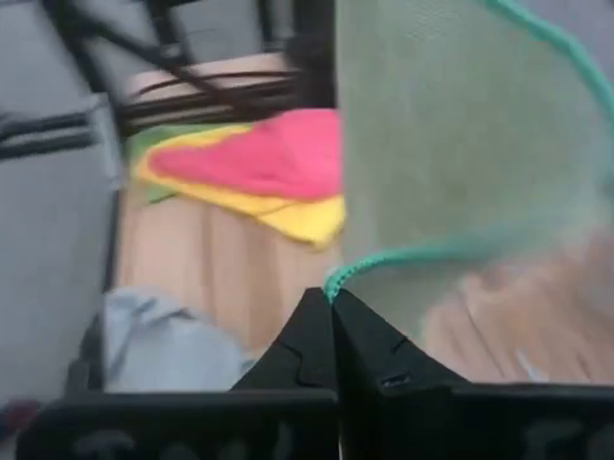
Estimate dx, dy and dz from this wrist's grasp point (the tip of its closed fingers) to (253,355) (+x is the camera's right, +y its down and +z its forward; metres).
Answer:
(-0.072, 0.140, 0.407)

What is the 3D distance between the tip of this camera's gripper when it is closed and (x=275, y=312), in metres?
0.45

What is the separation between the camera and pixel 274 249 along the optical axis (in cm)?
59.9

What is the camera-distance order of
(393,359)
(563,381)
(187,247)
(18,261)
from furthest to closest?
(18,261), (187,247), (563,381), (393,359)

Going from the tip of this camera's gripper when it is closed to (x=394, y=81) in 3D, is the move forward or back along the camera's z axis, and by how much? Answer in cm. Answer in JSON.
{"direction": "forward", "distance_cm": 6.2}

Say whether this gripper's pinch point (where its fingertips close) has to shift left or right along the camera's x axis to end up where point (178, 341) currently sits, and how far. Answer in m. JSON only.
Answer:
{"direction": "left", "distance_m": 0.170}

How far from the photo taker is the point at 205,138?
698 mm

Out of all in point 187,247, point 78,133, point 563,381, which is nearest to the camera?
point 563,381

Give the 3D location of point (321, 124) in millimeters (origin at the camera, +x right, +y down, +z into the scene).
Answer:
(23, -174, 688)

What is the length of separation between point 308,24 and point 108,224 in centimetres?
45.9

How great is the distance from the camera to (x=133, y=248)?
1.987 feet

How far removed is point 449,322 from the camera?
54.1 centimetres

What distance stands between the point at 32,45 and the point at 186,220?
2059mm

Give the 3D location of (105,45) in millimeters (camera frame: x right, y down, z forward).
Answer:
(-311, -284, 617)

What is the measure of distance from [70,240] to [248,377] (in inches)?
67.89

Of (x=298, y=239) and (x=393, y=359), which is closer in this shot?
(x=393, y=359)

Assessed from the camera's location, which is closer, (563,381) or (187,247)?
(563,381)

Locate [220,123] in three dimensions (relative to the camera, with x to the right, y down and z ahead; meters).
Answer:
(-0.156, -0.192, 0.736)

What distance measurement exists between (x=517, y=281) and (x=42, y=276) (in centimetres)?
153.5

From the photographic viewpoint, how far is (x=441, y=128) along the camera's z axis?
0.17 m

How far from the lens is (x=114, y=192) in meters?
0.66

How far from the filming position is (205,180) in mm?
647

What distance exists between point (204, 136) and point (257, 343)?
1.226 feet

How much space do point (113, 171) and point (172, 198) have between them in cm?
10.6

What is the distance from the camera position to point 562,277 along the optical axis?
56.9 cm

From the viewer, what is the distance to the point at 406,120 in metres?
0.17

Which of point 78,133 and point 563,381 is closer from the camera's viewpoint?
point 563,381
